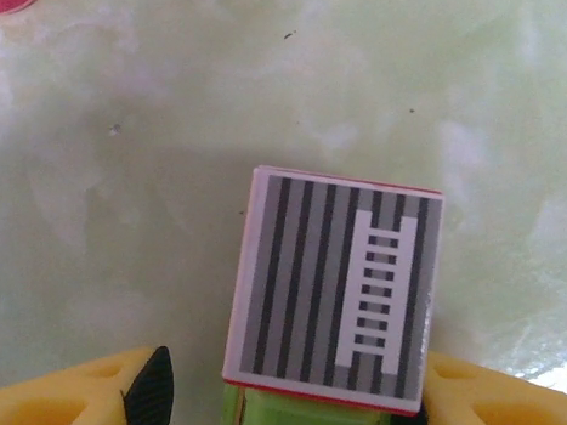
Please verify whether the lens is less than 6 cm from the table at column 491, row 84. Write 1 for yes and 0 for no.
0

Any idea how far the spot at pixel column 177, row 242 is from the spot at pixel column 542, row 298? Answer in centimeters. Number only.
7.5

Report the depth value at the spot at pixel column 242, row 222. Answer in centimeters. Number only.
10.0

